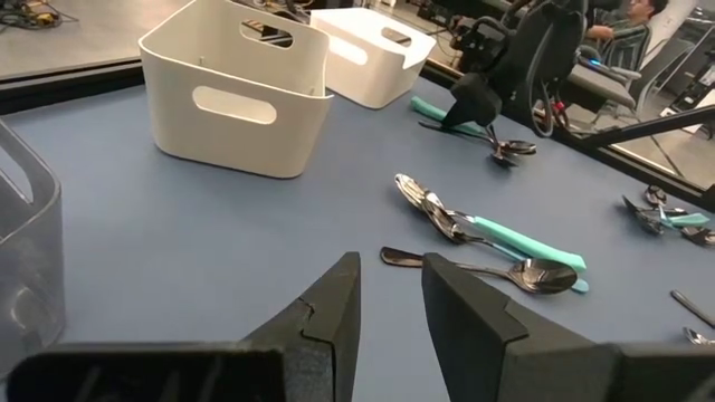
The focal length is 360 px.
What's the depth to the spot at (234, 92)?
25.7 centimetres
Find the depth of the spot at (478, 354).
6.8 centimetres
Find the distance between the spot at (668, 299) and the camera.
36.1 centimetres
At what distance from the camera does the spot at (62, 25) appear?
216.2 centimetres
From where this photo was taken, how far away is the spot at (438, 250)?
30.5 centimetres
